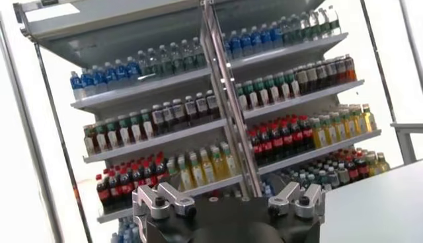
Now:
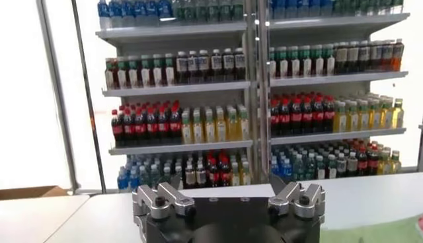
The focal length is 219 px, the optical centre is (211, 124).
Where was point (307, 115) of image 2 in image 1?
[287, 137]
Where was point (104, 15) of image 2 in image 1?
[77, 87]
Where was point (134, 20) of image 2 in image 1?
[106, 86]
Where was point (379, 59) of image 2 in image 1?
[336, 74]
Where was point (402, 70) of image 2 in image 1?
[358, 79]
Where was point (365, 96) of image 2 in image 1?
[336, 108]
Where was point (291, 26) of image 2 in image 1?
[251, 62]
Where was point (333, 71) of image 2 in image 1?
[299, 92]
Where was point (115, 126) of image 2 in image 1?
[101, 191]
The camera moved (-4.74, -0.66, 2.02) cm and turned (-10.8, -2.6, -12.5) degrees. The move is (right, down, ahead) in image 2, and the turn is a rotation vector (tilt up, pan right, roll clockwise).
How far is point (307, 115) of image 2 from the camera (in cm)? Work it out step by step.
Same point in image 1: (287, 137)
Lens distortion: small
With the camera's turn undone = (287, 137) rotated by (10.8, 2.6, 12.5) degrees = (298, 113)
Disparity in x = 298 - 307 = -9 px, too small to triangulate
Depth ≈ 134.0 cm
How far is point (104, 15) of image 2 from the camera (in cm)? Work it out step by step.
Same point in image 1: (77, 87)
Lens distortion: small
With the camera's turn undone = (77, 87) rotated by (10.8, 2.6, 12.5) degrees = (98, 16)
Disparity in x = 98 - 104 = -6 px, too small to triangulate
Depth ≈ 124.6 cm
